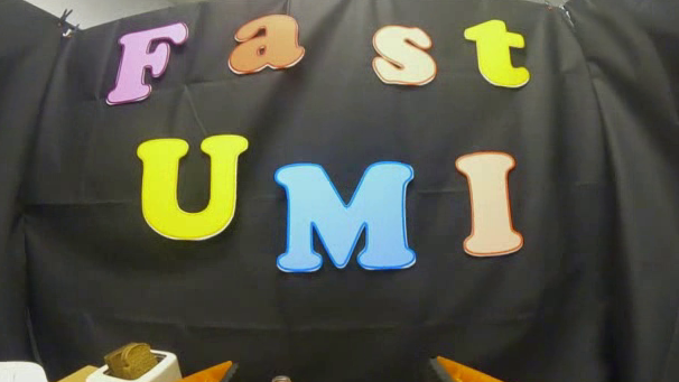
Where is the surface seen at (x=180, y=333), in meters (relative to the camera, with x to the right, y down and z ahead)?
(-0.418, 0.418, 0.812)

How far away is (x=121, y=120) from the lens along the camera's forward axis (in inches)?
36.52

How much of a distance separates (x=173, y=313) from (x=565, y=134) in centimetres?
126.5

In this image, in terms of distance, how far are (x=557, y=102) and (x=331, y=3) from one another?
0.828 metres

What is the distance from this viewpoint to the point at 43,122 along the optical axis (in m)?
0.818

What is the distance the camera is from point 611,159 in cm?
83.7

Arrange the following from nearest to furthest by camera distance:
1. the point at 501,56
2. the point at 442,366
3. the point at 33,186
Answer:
the point at 442,366, the point at 33,186, the point at 501,56

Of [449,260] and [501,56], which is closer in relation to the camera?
[449,260]

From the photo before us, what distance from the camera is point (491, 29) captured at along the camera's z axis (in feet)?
3.476

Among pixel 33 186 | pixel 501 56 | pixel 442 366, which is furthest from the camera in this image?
pixel 501 56

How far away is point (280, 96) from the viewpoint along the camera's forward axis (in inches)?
38.27

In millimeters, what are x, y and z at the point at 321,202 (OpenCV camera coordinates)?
(-46, 31, 898)

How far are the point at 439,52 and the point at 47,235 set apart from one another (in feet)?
4.495

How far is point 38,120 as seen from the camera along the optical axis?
0.810 meters

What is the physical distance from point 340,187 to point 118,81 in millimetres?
789

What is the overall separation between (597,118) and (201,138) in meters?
1.205

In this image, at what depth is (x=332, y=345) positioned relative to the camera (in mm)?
817

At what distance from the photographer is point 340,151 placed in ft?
3.063

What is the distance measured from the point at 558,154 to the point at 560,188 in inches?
4.78

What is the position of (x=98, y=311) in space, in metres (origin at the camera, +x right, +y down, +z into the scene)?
(-0.693, 0.379, 0.808)

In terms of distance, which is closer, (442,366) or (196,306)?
(442,366)

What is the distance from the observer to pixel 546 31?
3.479 ft
